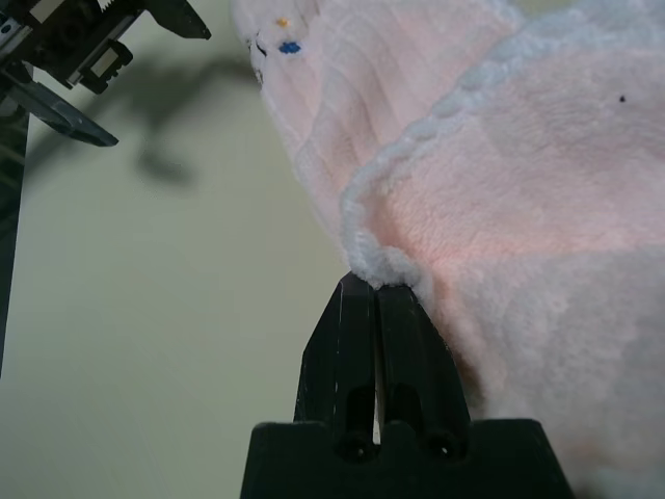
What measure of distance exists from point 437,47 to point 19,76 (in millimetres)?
216

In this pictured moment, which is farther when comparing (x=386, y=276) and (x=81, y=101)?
(x=81, y=101)

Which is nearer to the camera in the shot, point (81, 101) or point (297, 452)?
point (297, 452)

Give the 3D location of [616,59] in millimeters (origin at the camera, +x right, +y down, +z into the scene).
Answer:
(100, -66, 138)

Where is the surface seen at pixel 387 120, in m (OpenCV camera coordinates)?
(0.025, -0.055, 0.168)

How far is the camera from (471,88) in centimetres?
15.3

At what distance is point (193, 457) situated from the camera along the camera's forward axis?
0.509 feet

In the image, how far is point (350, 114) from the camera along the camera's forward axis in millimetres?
171

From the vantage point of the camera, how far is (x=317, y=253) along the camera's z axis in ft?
0.58

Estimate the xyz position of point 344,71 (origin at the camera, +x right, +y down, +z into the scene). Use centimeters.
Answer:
(0.8, -8.1, 18.3)

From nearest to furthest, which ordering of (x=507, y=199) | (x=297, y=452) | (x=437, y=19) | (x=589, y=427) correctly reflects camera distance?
(x=297, y=452) → (x=589, y=427) → (x=507, y=199) → (x=437, y=19)

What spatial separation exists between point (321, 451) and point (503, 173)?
4.61 inches

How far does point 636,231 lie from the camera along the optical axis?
119 millimetres

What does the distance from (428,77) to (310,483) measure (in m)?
0.16

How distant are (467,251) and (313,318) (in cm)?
6.5

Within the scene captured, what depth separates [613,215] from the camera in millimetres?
123

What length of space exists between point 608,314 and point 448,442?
0.08 metres

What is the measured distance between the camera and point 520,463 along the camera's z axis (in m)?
0.06

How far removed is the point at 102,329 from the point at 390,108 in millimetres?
178

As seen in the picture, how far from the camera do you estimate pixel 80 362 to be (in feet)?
0.67

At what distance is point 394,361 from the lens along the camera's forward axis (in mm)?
86

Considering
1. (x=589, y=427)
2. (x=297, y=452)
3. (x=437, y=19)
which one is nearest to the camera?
(x=297, y=452)

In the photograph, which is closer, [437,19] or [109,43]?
[437,19]
